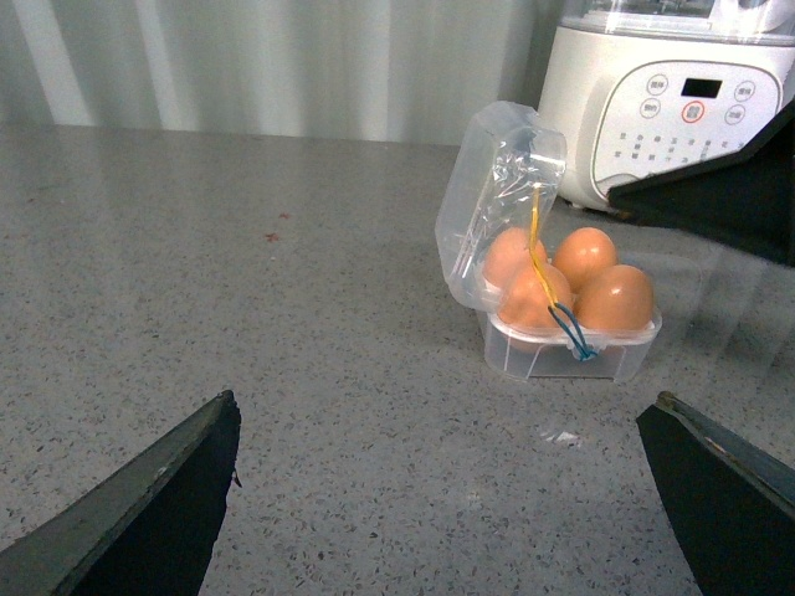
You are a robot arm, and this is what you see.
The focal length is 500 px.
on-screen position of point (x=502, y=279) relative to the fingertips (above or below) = above
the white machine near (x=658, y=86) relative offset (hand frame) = 8.4 inches to the right, 0.9 inches up and 14.8 inches forward
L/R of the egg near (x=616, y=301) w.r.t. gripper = right
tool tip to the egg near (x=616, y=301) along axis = 5.8 inches
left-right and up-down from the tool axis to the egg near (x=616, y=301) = 4.2 inches to the right and 2.3 inches down
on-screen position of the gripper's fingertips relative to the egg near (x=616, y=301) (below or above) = below
